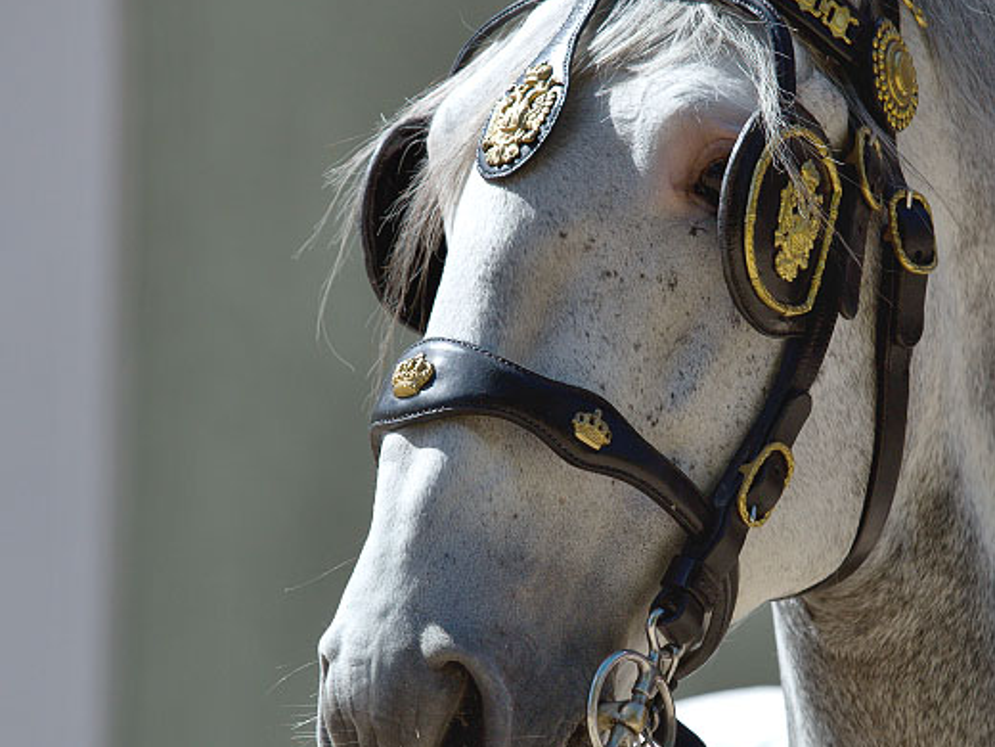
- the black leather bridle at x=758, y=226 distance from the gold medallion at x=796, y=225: 0.03 m
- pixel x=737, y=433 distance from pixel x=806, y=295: 0.08 m
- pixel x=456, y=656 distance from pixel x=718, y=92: 0.32 m
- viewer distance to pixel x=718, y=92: 1.33 m
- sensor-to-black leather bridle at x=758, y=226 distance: 1.31 m
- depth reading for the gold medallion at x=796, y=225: 1.32 m
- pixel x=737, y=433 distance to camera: 1.33 m
